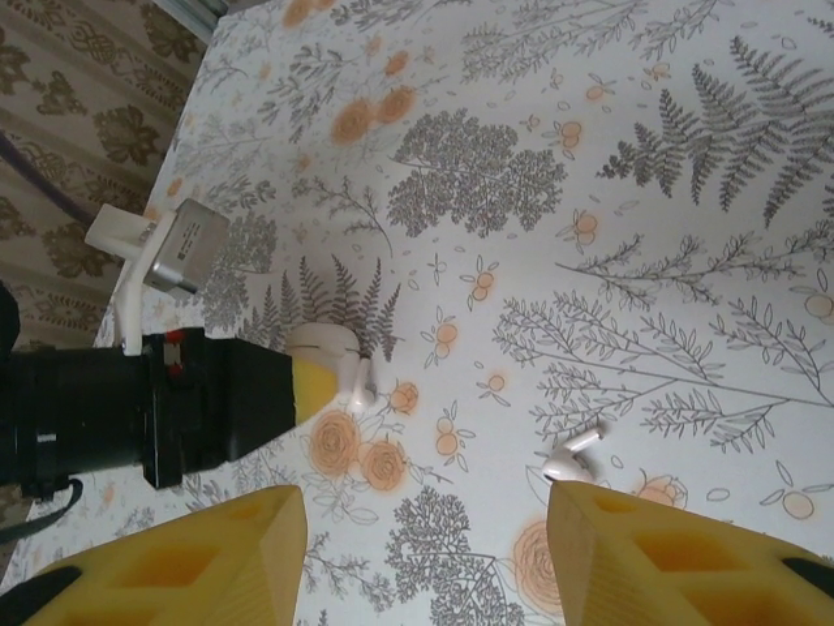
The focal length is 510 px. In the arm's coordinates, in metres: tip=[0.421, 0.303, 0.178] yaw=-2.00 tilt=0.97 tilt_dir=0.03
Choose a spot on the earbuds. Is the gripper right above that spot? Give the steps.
Earbuds: pixel (571, 449)
Spot straight below the gripper: (626, 511)
Gap right in the image ≈ -0.019 m
Gap up in the image ≈ 0.028 m
Image right, in the arm's axes = (cos(yaw), sin(yaw)) = (cos(-2.00), sin(-2.00)) = (-0.416, -0.909)
Image up, in the arm's axes = (-sin(yaw), cos(yaw)) = (0.909, -0.416)
Move = gap right × image right + gap up × image up = -0.019 × (-0.416, -0.909) + 0.028 × (0.909, -0.416) = (0.033, 0.006) m
New position = tip + move = (0.421, 0.303) + (0.033, 0.006) = (0.454, 0.309) m
Distance to move = √(0.033² + 0.006²) = 0.034 m
Lined up (within 0.02 m)? 0.034 ≥ 0.02, so no
